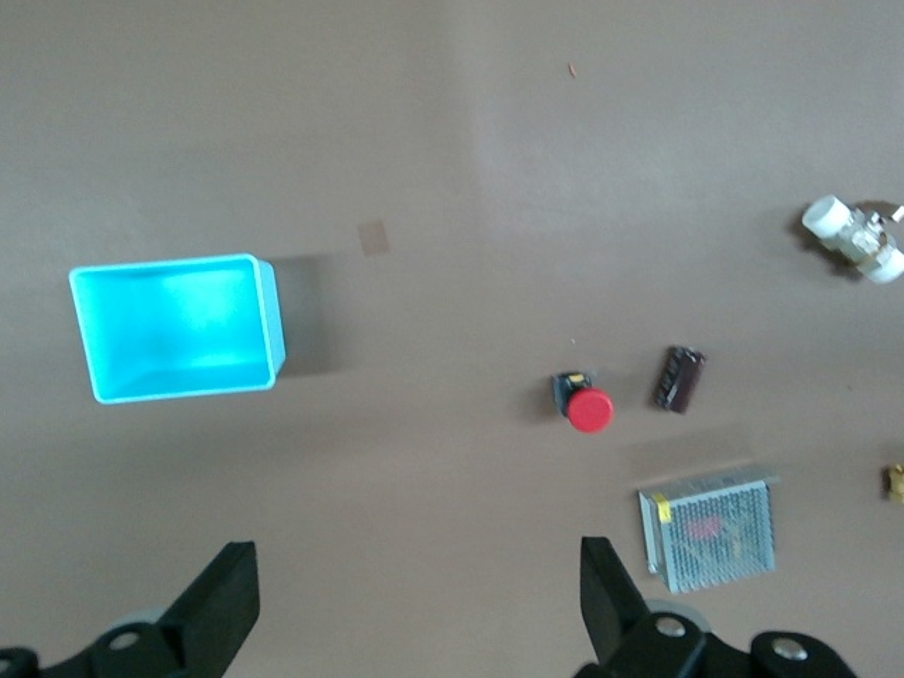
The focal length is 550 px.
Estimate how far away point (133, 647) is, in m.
0.10
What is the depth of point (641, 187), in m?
0.51
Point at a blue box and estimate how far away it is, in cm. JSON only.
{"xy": [184, 328], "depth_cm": 50.4}
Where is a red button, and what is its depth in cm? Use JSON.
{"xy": [591, 410], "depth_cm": 47.1}
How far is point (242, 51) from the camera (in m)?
0.47
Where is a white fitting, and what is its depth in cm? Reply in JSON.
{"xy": [827, 215], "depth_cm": 50.0}
